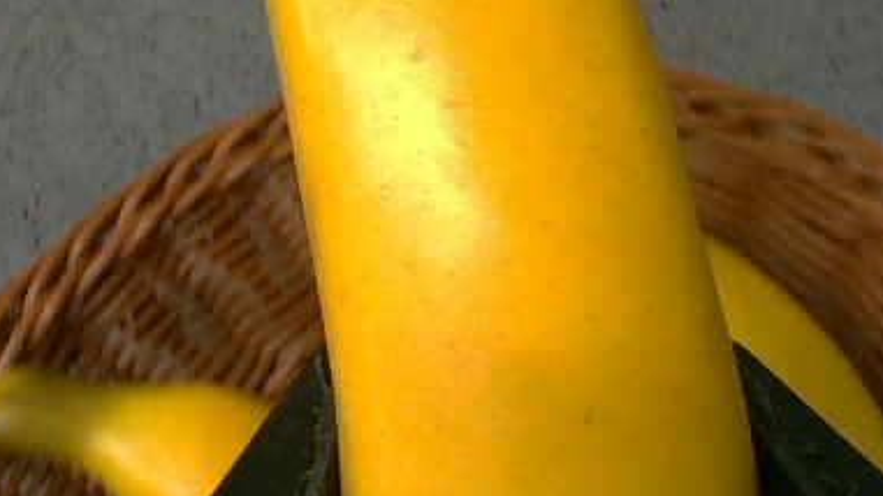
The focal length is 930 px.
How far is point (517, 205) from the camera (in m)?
0.073
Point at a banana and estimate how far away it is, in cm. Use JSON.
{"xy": [490, 219], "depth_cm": 7.3}
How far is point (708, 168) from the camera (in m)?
0.208
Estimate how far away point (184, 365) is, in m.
0.229
